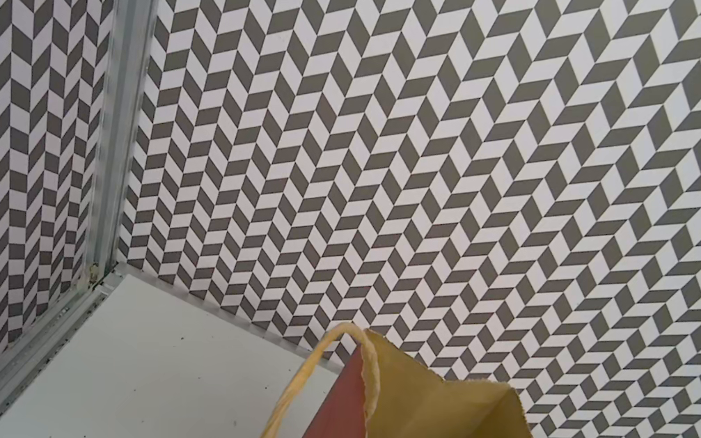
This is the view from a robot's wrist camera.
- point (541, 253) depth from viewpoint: 0.548 m
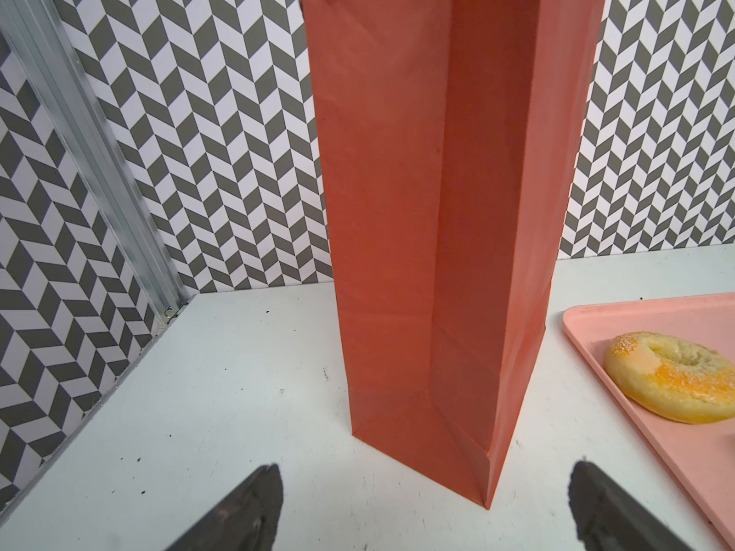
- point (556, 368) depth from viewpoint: 0.277 m
